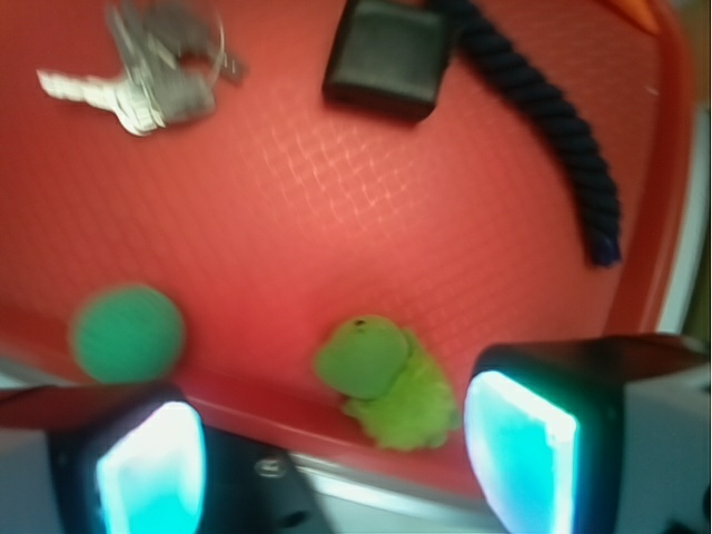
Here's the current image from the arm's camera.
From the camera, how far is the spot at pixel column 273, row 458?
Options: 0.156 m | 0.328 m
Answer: 0.156 m
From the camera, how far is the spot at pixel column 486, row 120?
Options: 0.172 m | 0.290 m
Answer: 0.172 m
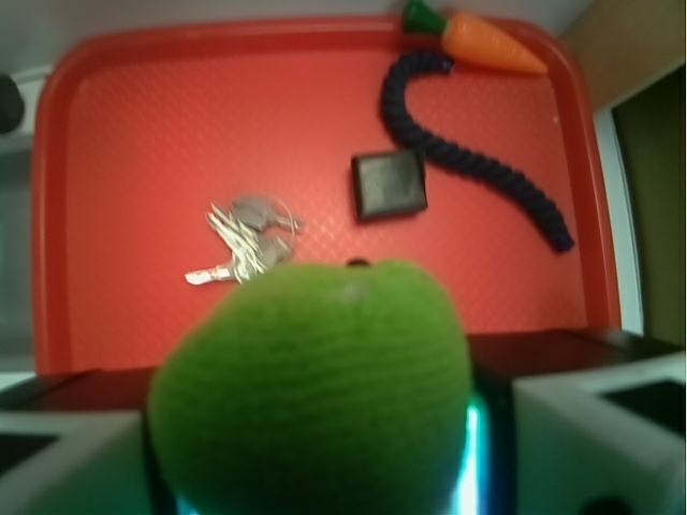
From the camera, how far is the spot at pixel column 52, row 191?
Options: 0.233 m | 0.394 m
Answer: 0.233 m
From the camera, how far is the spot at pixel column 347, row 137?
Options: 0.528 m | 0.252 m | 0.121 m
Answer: 0.252 m
